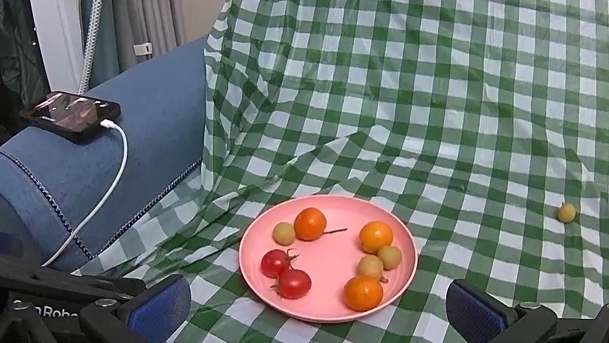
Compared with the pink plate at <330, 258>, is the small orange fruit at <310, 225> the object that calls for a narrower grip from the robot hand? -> yes
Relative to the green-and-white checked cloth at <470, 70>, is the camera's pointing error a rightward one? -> no
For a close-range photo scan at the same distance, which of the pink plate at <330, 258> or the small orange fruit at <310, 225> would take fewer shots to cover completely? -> the small orange fruit
